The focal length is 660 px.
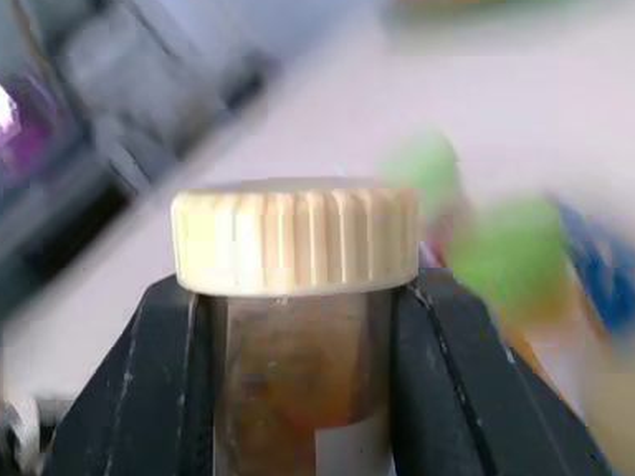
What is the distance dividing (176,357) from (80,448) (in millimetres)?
14

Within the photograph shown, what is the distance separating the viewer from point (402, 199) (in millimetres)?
82

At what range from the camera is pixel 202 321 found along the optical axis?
0.08 meters

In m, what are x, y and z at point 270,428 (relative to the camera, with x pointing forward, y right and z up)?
(0.080, -0.006, -0.023)

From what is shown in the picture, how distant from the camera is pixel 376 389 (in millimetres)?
82

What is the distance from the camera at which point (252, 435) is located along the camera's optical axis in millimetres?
80

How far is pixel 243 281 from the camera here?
77 mm

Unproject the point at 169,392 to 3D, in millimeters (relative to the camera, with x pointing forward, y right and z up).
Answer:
(64, -15, -16)

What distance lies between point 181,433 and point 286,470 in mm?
26

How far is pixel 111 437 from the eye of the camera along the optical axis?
0.199ft

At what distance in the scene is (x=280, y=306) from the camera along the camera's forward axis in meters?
0.08

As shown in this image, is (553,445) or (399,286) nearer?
(553,445)

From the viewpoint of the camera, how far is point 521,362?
0.07m

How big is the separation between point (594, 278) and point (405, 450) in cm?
20.3

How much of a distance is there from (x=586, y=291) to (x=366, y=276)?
206 millimetres

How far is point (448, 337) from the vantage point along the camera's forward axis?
7.4cm

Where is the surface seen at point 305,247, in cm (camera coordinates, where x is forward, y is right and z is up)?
(7.6, -0.2, -0.1)

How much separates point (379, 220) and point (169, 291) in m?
0.03
